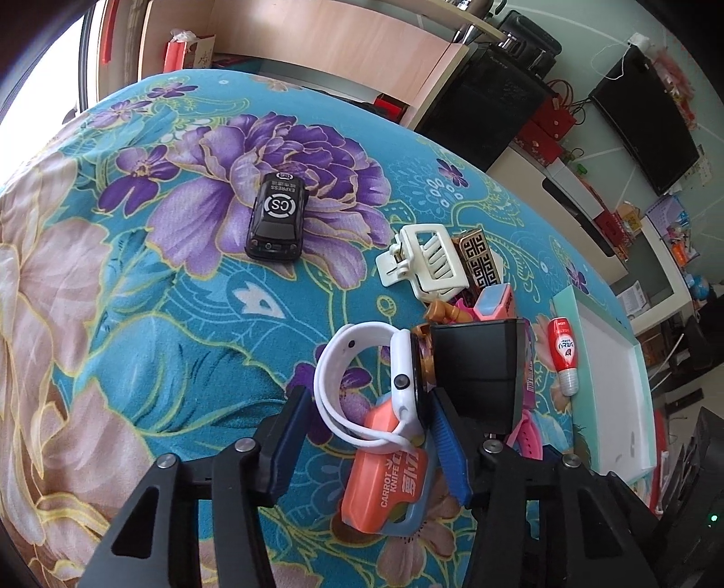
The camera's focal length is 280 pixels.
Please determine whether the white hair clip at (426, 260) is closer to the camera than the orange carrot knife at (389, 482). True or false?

False.

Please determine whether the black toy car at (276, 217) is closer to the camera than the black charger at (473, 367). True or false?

False.

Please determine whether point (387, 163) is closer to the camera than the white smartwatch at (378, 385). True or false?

False.

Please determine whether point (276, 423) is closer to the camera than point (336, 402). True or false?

True.

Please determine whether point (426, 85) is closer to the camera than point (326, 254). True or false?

False.

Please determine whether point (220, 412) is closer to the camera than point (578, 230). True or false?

True.

